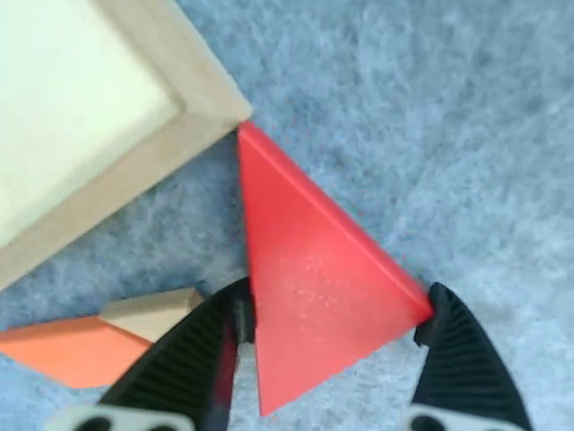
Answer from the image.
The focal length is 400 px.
red triangle (x, y): (305, 260)
camera-to-point at (218, 43) distance (meters): 0.091
